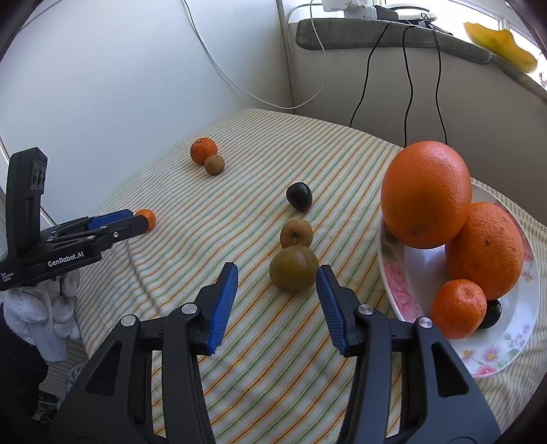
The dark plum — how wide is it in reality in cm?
~2.6 cm.

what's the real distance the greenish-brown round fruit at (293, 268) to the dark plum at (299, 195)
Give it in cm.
~7.4 cm.

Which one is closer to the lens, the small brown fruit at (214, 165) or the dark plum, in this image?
The dark plum.

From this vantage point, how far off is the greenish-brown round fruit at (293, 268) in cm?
~12.9 cm.

